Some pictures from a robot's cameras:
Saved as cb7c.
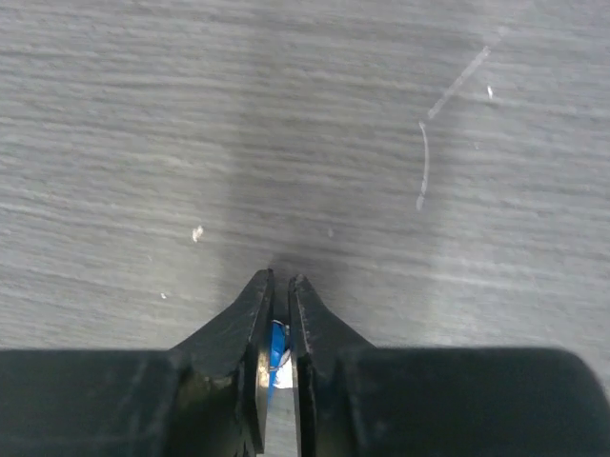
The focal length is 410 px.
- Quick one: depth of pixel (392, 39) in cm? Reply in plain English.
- Depth: 13.6 cm.
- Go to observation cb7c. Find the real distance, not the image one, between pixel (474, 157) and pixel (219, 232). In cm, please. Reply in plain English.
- Straight line: 9.1 cm.
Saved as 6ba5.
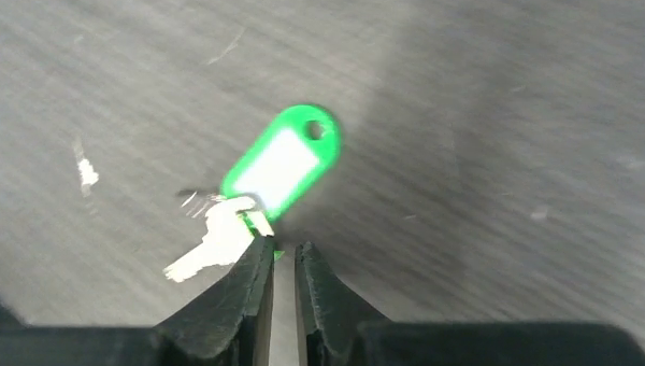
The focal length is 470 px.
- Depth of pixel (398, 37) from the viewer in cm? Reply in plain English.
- It's 12.5 cm away.
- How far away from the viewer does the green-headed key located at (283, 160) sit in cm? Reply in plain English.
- 14.1 cm, roughly.
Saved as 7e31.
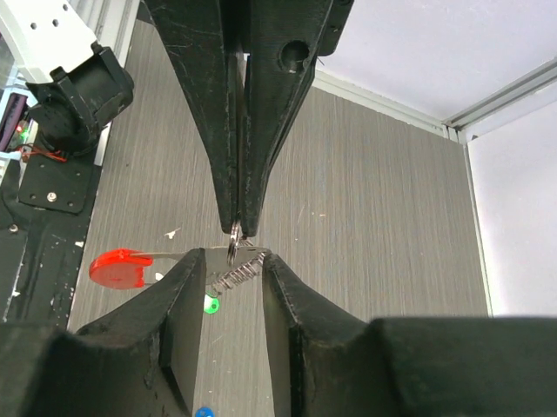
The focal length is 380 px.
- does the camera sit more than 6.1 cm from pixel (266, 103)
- yes
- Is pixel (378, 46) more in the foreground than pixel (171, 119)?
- no
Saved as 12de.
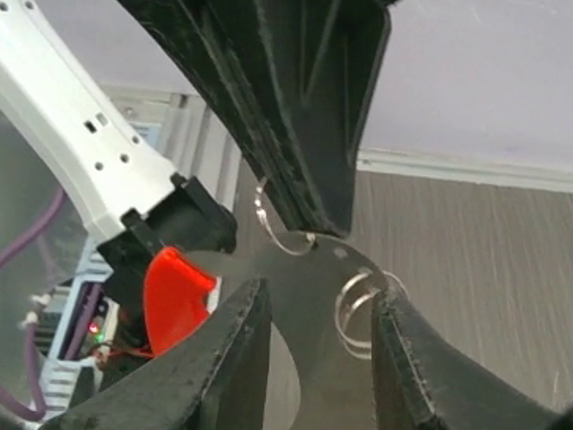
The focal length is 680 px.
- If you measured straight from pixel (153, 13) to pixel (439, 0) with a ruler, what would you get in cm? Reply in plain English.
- approx 54.8 cm
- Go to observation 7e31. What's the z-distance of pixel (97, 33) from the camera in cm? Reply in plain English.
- It's roughly 50.5 cm from the lens.
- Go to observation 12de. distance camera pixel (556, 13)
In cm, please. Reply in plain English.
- Maybe 67.8 cm.
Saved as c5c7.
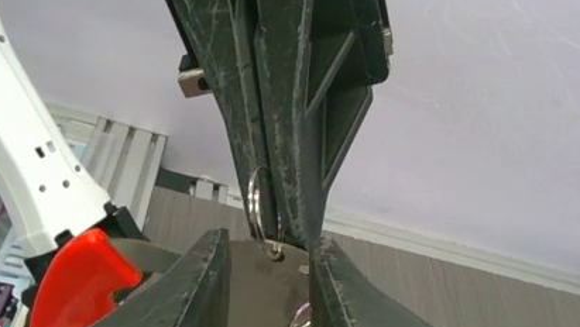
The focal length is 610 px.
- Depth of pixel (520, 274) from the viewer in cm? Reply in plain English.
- Looks like 87.3 cm.
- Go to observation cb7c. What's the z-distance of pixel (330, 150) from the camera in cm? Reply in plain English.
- Somewhere near 14.2 cm.
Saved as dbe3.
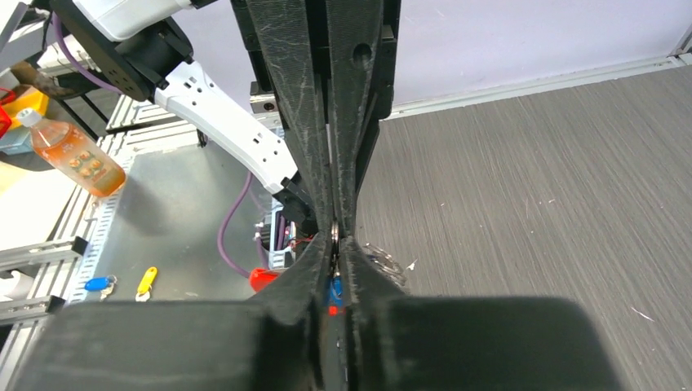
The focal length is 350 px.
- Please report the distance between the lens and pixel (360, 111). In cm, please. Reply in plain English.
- 14.0 cm or so.
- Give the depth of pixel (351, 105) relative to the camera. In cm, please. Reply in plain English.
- That's 13.8 cm.
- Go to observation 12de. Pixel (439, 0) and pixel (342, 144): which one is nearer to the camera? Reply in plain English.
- I'd say pixel (342, 144).
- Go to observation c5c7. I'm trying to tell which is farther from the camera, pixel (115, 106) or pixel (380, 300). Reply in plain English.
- The farther one is pixel (115, 106).
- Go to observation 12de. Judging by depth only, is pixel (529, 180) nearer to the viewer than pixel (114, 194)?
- no
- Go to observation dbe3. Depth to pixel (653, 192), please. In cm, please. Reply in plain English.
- Approximately 52.7 cm.
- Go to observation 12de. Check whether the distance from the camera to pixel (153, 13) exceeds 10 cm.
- yes
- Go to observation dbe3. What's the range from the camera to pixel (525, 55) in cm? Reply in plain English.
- Maybe 70.5 cm.
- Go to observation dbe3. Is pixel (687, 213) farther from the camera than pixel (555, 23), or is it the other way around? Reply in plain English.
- That's pixel (555, 23).
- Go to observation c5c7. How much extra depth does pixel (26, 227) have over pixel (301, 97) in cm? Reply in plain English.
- Around 28.3 cm, I think.
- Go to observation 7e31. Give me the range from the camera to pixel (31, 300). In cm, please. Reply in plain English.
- Approximately 37.2 cm.
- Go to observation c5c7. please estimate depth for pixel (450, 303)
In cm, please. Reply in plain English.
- That's 74.6 cm.
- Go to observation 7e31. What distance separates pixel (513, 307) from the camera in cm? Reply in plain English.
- Around 72.7 cm.
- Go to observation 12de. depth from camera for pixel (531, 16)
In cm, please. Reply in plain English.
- 68.4 cm, roughly.
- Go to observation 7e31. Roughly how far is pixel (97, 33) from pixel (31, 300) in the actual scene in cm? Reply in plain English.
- About 36.9 cm, straight-line.
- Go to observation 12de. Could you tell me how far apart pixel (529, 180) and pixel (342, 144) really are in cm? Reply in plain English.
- Roughly 60.6 cm.
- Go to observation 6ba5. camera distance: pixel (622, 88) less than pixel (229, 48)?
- yes
